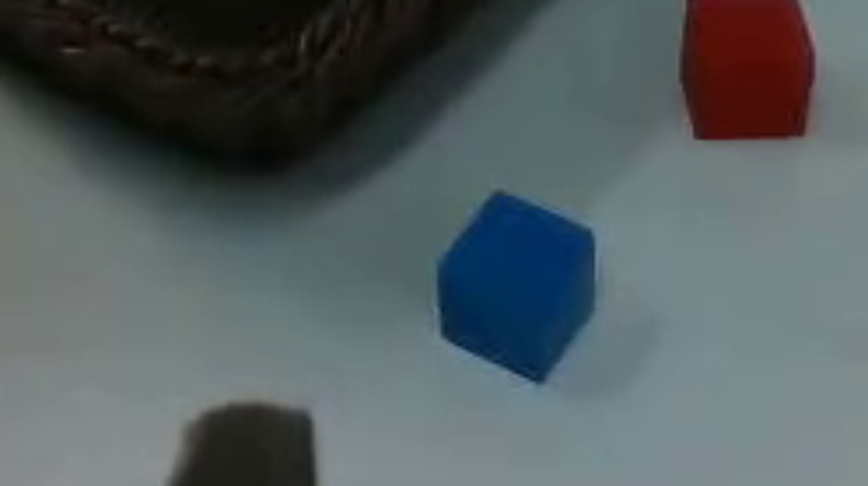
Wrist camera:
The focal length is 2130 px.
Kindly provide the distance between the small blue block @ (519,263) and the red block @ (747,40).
10.1 centimetres.
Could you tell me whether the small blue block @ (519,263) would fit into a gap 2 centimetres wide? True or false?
False.
